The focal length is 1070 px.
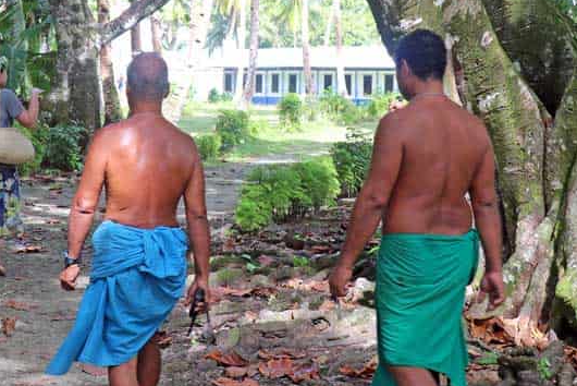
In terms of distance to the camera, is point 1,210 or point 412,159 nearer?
point 412,159

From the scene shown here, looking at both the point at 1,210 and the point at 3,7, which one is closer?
the point at 1,210

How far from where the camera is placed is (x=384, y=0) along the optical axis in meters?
6.74

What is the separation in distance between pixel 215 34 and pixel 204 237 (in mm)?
69231

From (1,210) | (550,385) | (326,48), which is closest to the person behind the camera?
(550,385)

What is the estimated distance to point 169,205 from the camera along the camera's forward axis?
14.3 feet

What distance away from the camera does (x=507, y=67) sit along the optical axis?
670 centimetres

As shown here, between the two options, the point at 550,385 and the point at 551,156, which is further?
the point at 551,156

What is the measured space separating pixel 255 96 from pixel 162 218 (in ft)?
192

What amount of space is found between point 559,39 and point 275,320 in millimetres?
2610

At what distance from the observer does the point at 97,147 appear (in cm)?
429

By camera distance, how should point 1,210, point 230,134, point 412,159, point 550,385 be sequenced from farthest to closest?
1. point 230,134
2. point 1,210
3. point 550,385
4. point 412,159

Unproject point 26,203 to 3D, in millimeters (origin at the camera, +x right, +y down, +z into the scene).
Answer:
(-3202, 133, 12914)

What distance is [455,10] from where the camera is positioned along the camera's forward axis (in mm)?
6639

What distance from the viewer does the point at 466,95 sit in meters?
6.65

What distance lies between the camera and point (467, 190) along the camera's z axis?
4.29 m

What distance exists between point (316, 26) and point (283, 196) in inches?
2490

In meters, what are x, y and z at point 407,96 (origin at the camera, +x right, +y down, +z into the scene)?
(0.46, -0.38, 4.27)

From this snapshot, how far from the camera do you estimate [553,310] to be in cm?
611

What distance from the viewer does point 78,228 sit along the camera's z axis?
14.1ft

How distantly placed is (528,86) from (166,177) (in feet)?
11.0

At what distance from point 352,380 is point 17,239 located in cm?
532

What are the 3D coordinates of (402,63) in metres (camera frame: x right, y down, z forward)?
(0.45, -0.51, 4.31)
